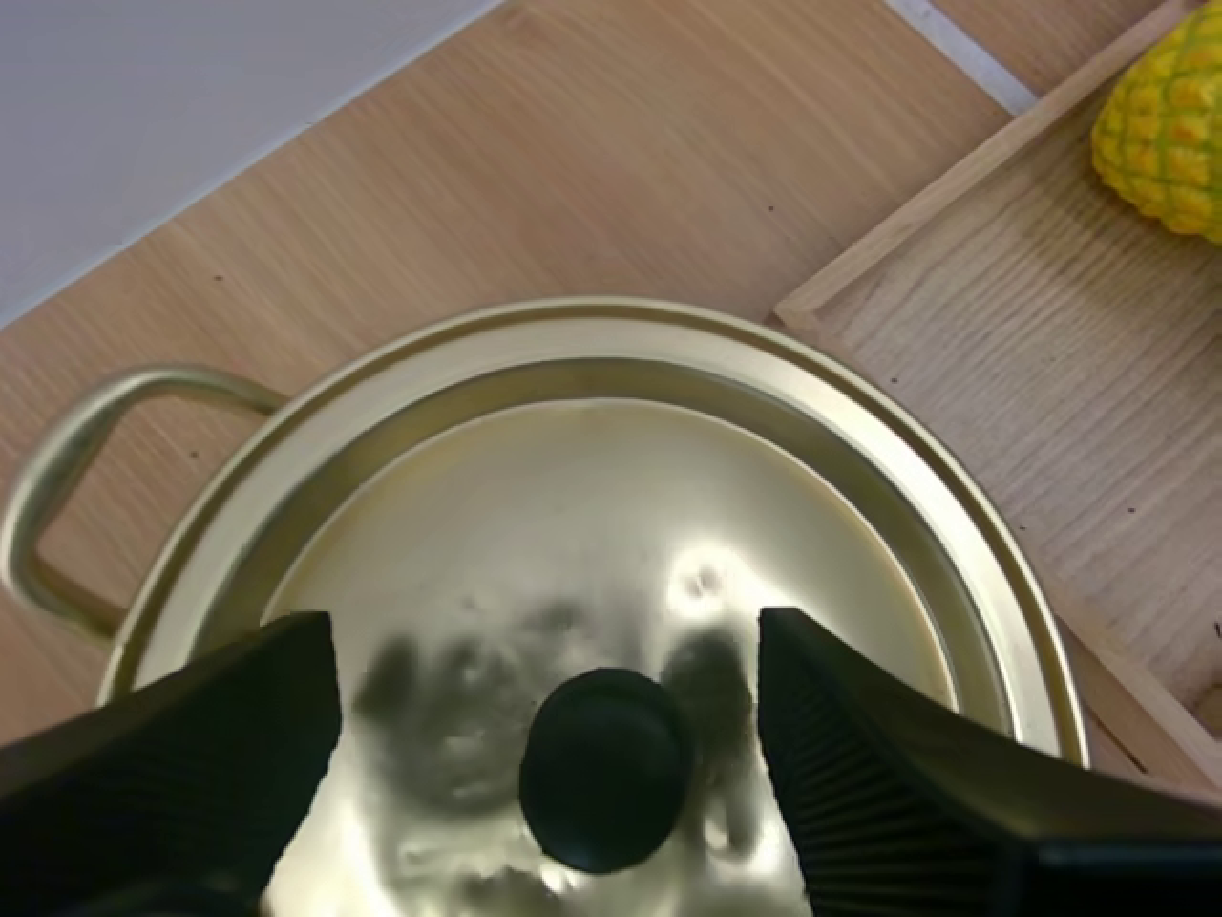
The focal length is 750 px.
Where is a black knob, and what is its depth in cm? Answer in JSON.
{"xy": [608, 770], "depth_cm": 10.3}
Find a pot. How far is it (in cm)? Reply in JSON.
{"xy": [611, 516], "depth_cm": 14.0}
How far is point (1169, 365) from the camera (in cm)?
21.8
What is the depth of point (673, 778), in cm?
10.6
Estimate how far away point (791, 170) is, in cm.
24.1
